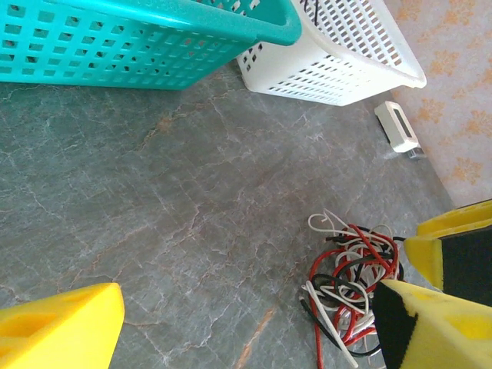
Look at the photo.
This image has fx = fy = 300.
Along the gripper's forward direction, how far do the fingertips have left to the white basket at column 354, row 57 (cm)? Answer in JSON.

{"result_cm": 20.6}

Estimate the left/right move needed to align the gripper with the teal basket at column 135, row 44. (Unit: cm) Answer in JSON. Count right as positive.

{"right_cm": -6.3}

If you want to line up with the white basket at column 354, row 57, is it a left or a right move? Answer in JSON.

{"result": "right"}

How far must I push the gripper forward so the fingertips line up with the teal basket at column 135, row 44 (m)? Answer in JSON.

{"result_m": 0.116}

